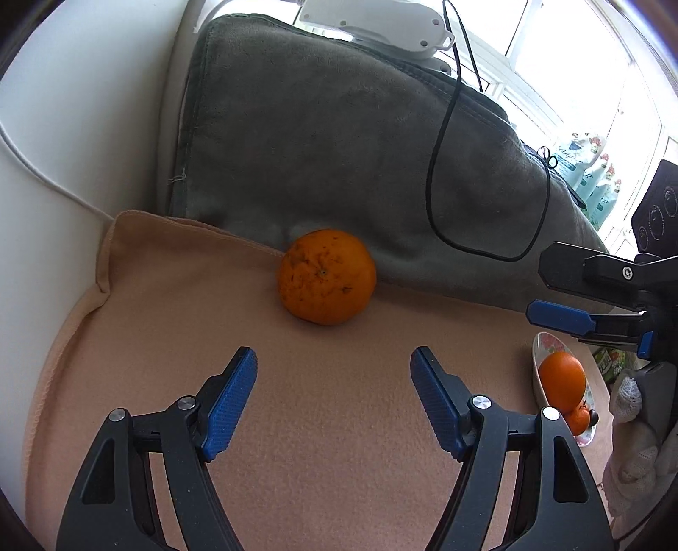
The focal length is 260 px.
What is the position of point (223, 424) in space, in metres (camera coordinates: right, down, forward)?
(-0.037, 0.047, 0.071)

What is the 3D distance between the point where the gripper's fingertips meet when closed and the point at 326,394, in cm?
4.8

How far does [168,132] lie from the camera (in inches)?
5.99

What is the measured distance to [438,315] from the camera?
0.26 metres

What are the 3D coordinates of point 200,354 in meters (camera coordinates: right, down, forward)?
(-0.084, 0.046, 0.144)

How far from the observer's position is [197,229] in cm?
17.3

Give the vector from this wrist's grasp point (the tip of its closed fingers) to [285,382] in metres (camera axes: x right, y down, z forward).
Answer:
(-0.031, 0.029, 0.024)

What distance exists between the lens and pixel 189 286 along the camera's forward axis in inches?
6.87

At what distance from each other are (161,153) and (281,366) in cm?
19.7

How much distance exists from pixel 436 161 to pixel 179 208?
7.97 inches

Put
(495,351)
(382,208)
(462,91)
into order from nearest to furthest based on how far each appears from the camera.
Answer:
1. (462,91)
2. (382,208)
3. (495,351)

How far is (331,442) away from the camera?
0.14 m

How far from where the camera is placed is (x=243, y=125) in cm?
15.9

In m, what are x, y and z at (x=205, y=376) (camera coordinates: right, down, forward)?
(-0.078, 0.057, 0.136)

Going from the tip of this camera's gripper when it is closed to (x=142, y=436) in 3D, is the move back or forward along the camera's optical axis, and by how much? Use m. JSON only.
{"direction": "back", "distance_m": 0.075}

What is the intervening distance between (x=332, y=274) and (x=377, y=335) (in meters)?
0.07

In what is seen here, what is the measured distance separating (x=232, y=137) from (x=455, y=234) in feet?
0.67

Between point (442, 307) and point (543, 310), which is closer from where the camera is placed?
point (543, 310)

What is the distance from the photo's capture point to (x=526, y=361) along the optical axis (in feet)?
0.84

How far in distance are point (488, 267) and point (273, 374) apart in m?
0.22

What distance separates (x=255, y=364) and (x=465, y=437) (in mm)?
92

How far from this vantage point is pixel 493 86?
66.3 cm

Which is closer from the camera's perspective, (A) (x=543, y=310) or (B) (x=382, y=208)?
(A) (x=543, y=310)

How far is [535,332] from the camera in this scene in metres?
0.31

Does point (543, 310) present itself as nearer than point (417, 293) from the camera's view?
Yes

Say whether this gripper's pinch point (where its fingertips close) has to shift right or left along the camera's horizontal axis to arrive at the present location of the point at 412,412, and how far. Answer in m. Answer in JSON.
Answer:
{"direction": "right", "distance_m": 0.057}

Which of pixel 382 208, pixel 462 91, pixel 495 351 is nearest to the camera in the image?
pixel 462 91
